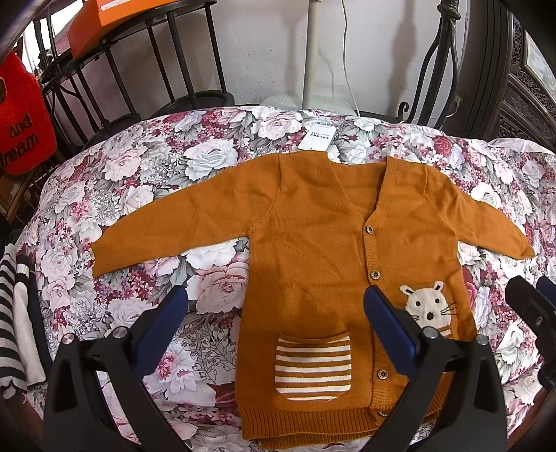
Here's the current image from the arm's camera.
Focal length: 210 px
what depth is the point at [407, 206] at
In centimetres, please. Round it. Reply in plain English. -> In this image, the depth of the point at [407, 206] is roughly 28 centimetres.
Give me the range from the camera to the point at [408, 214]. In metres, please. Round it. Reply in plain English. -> In camera coordinates, the point at [408, 214] has a depth of 0.28 metres.
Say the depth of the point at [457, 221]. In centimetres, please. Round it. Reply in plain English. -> The distance between the lens and the point at [457, 221] is 26 centimetres.
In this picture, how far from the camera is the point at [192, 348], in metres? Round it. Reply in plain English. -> From the viewpoint of this photo, the point at [192, 348] is 0.21 metres away.
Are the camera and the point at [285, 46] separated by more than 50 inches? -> no
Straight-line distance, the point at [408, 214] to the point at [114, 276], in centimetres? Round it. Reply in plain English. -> In the real scene, the point at [408, 214] and the point at [114, 276] are separated by 46 centimetres, point to point.
